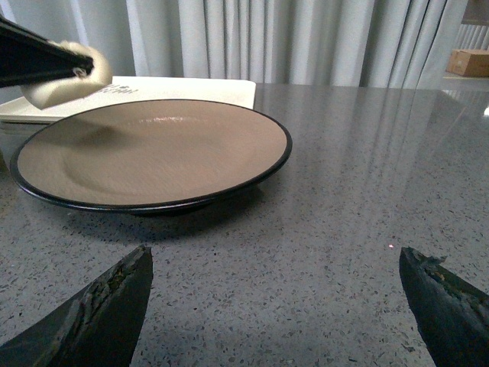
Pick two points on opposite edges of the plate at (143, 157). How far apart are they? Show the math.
Physical size ≈ 20.3 cm
Edges: (10, 168), (291, 144)
Size in pixels = √((291 − 10)² + (168 − 144)²) = 282 px
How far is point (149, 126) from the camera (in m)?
0.333
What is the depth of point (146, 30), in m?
0.630
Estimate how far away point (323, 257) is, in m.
0.207
